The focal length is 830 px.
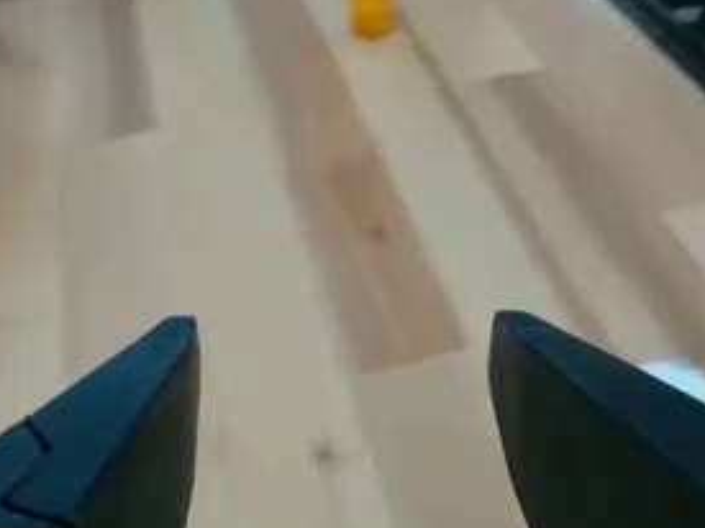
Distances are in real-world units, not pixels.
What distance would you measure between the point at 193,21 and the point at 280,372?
233 mm

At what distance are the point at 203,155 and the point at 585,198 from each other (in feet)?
0.512

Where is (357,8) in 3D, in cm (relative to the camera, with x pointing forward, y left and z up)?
(39.9, -0.2, 12.4)

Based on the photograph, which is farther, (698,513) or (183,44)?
(183,44)

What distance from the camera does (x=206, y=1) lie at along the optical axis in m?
0.442

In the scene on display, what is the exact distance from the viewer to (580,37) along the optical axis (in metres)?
0.399

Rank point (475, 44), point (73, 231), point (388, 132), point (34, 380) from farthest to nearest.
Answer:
point (475, 44) → point (388, 132) → point (73, 231) → point (34, 380)

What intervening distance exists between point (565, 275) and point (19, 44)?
0.999 feet

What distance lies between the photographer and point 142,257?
1.026 ft

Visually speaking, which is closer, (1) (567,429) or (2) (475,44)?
(1) (567,429)

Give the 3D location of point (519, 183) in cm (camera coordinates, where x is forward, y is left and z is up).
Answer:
(33.2, -6.4, 3.2)

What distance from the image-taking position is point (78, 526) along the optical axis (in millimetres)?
60

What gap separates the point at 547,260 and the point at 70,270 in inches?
6.96

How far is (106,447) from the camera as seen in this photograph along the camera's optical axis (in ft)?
0.225

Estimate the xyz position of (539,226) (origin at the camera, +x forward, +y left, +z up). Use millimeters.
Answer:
(315, -68, 14)

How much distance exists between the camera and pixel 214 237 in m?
0.319

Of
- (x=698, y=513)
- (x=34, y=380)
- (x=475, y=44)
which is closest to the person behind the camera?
(x=698, y=513)

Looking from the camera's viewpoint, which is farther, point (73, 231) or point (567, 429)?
point (73, 231)

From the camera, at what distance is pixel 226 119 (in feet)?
1.209

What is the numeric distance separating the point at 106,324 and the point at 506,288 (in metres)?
0.141

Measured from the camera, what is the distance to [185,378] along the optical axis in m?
0.091

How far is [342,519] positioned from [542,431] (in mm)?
159

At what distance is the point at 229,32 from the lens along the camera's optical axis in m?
0.418
